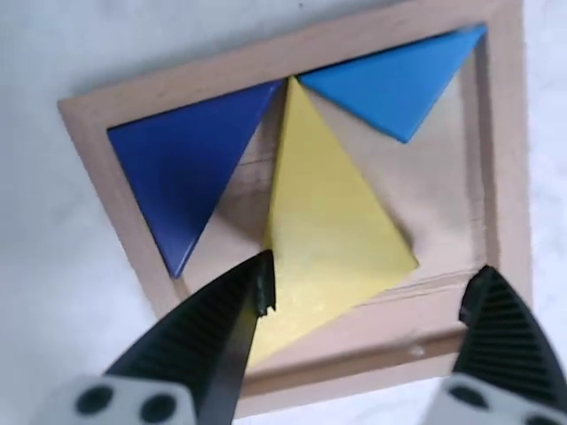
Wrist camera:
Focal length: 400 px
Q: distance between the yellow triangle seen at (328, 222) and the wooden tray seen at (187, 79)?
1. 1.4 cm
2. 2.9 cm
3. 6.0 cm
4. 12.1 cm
3. 6.0 cm
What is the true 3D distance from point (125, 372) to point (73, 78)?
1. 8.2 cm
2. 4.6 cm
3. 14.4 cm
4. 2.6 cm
1. 8.2 cm
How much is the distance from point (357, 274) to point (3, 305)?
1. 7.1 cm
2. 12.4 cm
2. 12.4 cm
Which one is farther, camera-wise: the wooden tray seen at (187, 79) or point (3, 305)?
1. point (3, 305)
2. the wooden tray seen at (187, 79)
1. point (3, 305)
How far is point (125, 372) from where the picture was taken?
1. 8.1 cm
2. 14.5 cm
1. 8.1 cm
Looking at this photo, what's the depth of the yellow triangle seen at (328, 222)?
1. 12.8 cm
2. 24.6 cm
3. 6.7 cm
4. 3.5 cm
1. 12.8 cm
